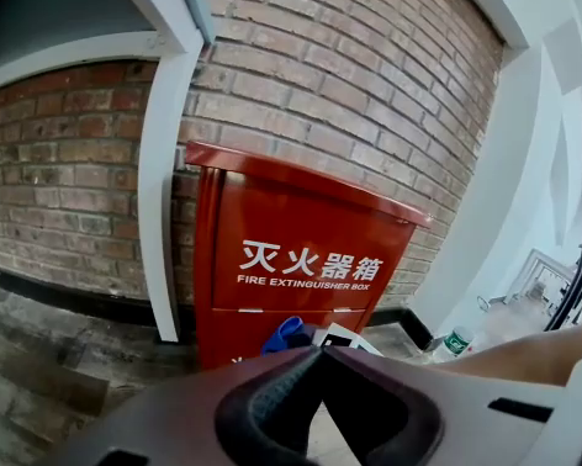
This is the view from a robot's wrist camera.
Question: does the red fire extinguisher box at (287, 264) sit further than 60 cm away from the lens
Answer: No.

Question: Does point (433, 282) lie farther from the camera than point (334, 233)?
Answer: Yes.

